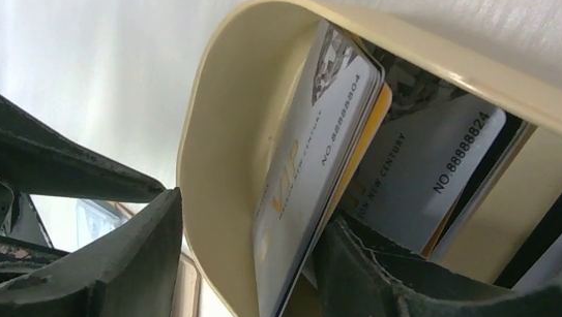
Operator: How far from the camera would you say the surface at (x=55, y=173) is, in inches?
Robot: 6.7in
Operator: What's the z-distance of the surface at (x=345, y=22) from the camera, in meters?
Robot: 0.102m
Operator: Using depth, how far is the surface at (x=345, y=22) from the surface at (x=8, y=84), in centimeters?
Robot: 49.8cm
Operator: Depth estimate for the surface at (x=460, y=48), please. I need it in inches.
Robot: 4.9in
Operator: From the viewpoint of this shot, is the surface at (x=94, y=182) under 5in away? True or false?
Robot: false
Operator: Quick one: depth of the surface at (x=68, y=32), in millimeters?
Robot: 336mm
